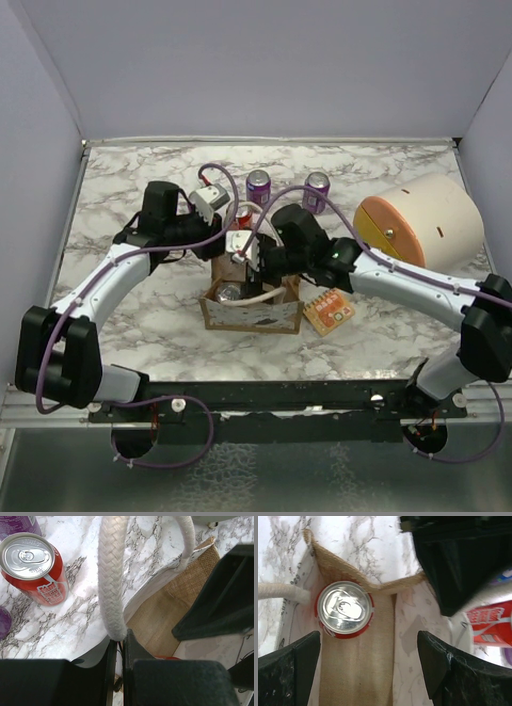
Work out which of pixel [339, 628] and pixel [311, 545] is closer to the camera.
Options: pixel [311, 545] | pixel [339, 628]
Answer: pixel [311, 545]
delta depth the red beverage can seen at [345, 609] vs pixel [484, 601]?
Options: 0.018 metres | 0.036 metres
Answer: 0.036 metres
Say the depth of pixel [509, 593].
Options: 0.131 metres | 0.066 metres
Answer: 0.131 metres
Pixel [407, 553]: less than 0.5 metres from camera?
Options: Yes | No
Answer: Yes
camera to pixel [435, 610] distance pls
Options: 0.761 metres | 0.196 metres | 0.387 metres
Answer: 0.196 metres
